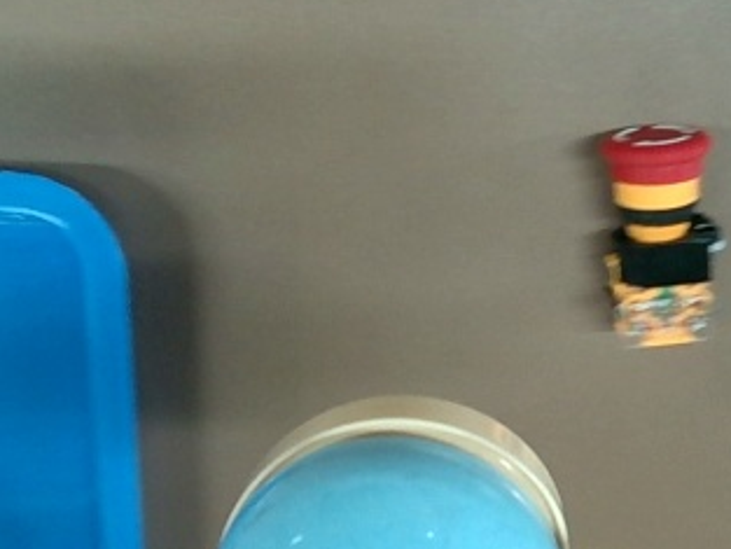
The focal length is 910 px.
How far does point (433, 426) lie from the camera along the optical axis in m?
0.148

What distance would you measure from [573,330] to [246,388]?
13.3 cm

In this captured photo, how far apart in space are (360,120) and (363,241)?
0.047 meters

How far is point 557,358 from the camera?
1.176ft

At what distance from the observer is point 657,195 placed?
307 millimetres

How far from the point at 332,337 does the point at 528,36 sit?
13.8 centimetres

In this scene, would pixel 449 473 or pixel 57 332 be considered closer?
pixel 449 473

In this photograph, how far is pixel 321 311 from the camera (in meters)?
0.360

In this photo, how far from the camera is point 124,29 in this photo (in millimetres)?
335

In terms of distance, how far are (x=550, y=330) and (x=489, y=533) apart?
0.765ft

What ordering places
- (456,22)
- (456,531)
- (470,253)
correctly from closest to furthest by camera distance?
(456,531), (456,22), (470,253)

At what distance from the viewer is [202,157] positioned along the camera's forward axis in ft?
1.135

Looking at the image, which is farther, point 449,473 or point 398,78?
point 398,78

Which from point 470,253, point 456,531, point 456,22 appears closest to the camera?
point 456,531

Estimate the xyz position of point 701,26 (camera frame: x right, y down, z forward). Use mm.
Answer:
(123, -90, 319)

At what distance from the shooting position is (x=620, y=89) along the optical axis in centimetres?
32.7

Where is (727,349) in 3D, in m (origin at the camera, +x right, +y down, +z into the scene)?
(0.146, 0.030, 0.352)

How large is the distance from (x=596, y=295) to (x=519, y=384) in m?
0.048

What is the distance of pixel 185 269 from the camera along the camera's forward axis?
359mm

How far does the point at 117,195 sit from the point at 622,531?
0.248 meters

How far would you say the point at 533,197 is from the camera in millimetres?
341

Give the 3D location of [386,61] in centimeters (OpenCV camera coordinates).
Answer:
(0.8, -7.8, 33.1)

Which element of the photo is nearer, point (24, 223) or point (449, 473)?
point (449, 473)
